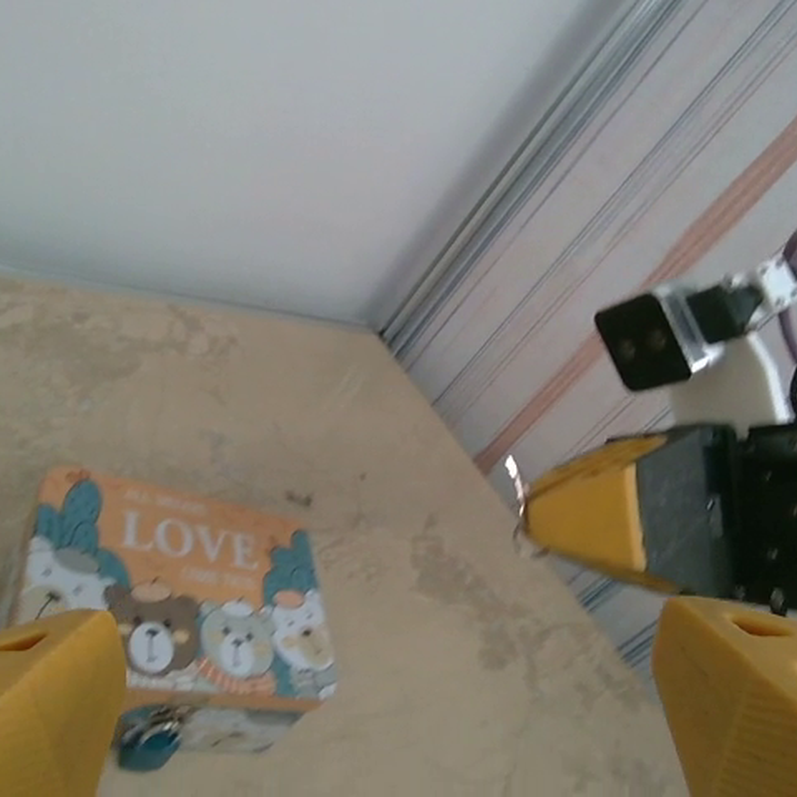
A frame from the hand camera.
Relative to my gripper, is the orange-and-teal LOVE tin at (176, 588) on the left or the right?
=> Should be left.
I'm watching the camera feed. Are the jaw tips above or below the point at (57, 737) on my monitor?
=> The jaw tips appear above the point at (57, 737) in the photo.
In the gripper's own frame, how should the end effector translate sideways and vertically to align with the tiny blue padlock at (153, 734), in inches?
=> The alignment correction needed for the tiny blue padlock at (153, 734) in the gripper's own frame is 4.6 in to the left and 9.1 in down.
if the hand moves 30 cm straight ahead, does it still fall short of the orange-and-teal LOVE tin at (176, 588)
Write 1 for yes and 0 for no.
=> 0
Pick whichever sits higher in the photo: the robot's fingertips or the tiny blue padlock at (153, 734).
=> In the photo, the robot's fingertips appear higher than the tiny blue padlock at (153, 734).
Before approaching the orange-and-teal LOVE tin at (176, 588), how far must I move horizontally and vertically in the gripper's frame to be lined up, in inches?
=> Shift 4.4 in to the left and 7.1 in down.
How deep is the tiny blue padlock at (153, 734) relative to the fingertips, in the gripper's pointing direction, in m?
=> About 0.150 m along the axis.
